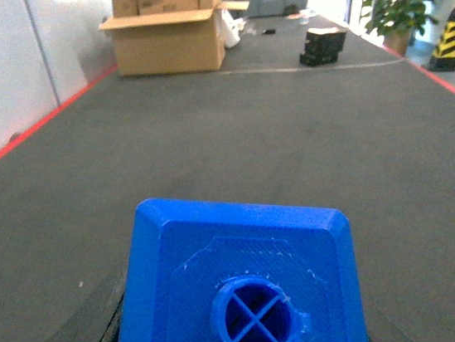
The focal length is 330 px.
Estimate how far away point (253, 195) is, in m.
0.61
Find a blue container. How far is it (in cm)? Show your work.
Position in the image: (234, 284)
Edge pixels: (128, 282), (357, 282)
Apparent size = 357 - 128 = 229 px
True size ≈ 4.6 cm
Distance from the camera = focal length * true size / apparent size = 330 * 4.6 / 229 = 6.6 cm
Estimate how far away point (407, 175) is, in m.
0.62
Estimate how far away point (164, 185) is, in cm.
67.2
